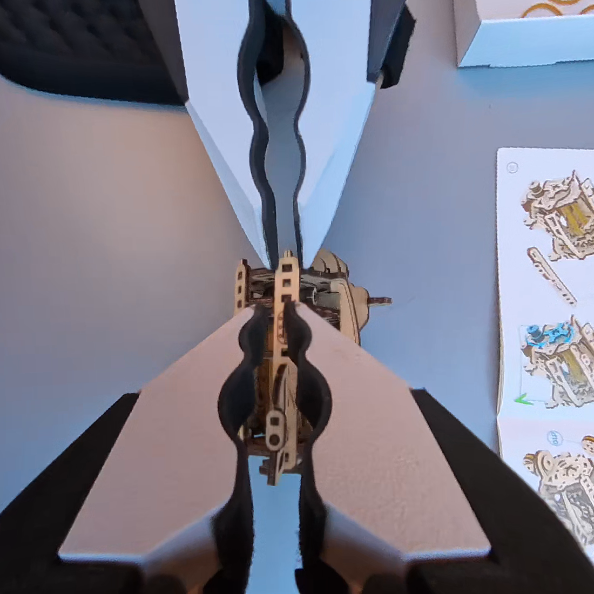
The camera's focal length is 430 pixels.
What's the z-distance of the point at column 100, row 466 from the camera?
About 2.9 inches.
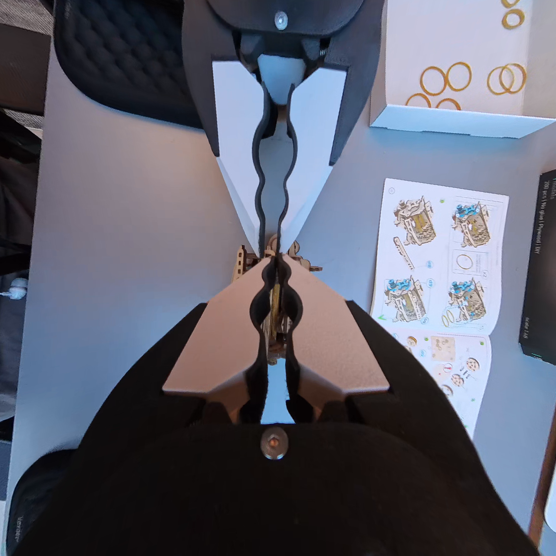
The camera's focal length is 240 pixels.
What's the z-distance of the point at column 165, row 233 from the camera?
About 9.0 inches.
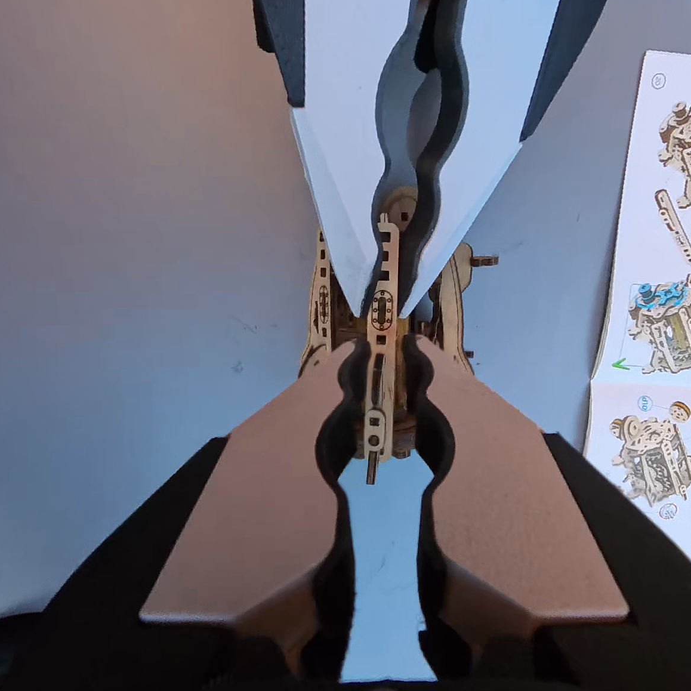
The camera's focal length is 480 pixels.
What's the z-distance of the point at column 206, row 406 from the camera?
About 9.8 inches.
